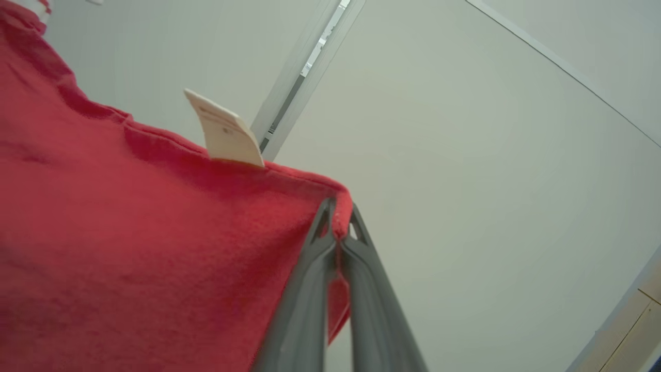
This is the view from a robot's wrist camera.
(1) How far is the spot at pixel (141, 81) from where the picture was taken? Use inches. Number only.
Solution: 23.8
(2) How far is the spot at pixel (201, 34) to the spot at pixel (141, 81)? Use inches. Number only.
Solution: 7.3
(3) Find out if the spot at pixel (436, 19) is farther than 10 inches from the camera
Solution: yes
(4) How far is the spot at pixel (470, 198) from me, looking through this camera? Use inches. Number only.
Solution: 24.8
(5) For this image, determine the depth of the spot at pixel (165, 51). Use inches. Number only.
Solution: 23.6
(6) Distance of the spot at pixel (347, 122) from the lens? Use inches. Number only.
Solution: 24.1
